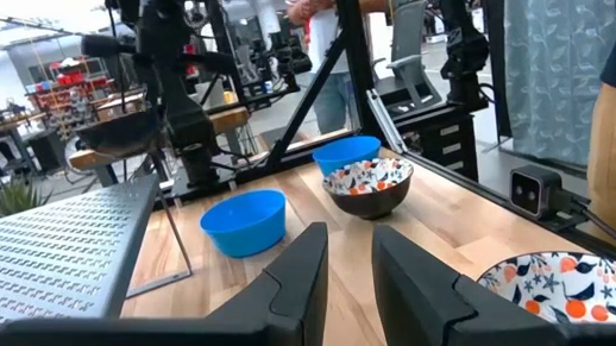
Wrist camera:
What's farther from the viewpoint: pixel (583,32) or pixel (177,158)?
Pixel (583,32).
Find the distance between pixel (178,269) and the camera.
Approx. 21.3 inches.
Estimate how far from the lens pixel (282,307) is.
Approx. 2.4 inches.
Give me the range from the camera to pixel (351,250).
Approx. 19.6 inches.
How far off is pixel (376,165) from whoever took this picture?
Approx. 24.8 inches.
Give the depth of pixel (171,206) relative to the camera.
Approx. 31.9 inches.
